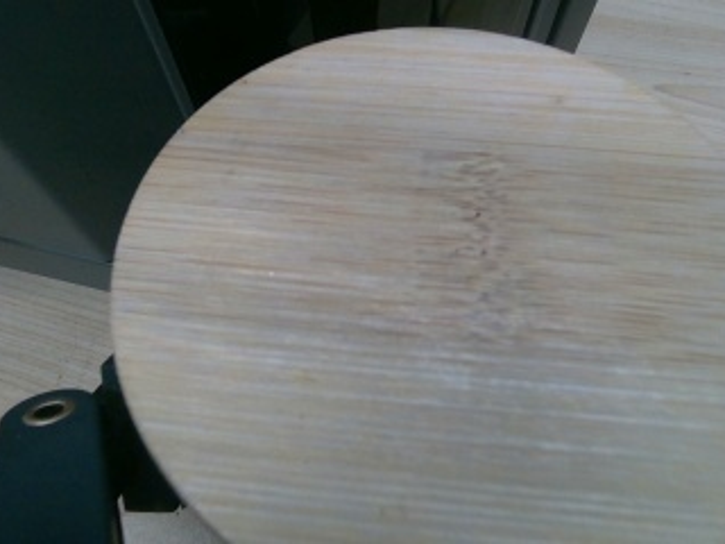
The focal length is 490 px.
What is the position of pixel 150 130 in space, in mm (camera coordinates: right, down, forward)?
(-39, -26, 89)

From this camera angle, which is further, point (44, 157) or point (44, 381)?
point (44, 381)

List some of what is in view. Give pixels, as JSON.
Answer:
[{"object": "round bamboo lid", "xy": [458, 295]}]

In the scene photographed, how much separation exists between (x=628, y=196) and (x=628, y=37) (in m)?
0.190

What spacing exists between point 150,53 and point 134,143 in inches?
0.74

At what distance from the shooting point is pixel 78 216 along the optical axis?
0.095 meters

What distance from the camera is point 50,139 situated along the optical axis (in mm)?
80

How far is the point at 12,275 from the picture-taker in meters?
0.143

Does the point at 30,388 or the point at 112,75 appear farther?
the point at 30,388

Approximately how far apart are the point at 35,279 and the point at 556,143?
150mm

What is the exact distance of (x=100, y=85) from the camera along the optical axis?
7.7cm

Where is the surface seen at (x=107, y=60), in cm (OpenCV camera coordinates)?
(-3.9, -3.3, 7.5)

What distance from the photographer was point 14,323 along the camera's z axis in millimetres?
136

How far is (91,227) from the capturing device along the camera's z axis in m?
0.099

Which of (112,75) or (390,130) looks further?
(112,75)

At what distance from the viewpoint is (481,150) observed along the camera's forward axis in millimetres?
51

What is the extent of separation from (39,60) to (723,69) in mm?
226

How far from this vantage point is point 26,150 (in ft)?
0.260
